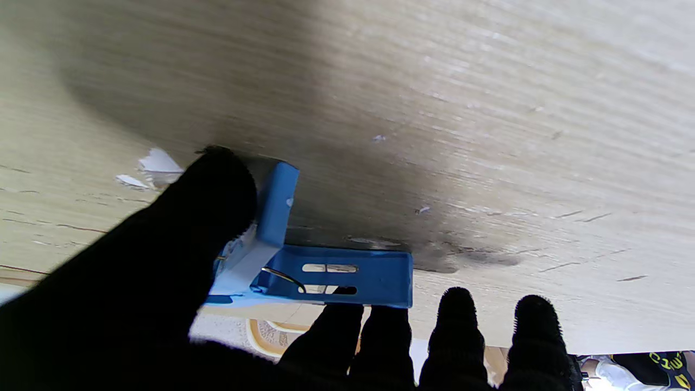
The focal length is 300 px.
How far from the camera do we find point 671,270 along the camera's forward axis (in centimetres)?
15.0

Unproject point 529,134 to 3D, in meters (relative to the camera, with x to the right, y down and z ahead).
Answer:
(0.046, -0.016, 0.078)

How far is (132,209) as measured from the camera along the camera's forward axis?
136 mm

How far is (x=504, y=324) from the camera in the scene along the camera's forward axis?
30.0 centimetres

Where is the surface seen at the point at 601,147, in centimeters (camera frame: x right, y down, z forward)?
(6.7, -1.3, 8.0)

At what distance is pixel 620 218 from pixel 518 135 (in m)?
0.07

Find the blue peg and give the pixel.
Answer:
(337, 272)

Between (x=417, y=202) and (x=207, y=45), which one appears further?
(x=417, y=202)

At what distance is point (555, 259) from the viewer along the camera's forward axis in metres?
0.15

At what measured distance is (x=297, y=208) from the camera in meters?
0.12

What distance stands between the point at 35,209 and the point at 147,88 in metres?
0.13

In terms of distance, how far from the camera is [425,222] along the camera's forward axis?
124mm

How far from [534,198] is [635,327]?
0.930 ft

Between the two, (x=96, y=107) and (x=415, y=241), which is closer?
(x=96, y=107)

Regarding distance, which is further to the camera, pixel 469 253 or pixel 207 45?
pixel 469 253

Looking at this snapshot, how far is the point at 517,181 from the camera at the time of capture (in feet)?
0.31

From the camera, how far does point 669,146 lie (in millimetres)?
77

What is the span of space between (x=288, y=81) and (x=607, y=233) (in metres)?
0.14
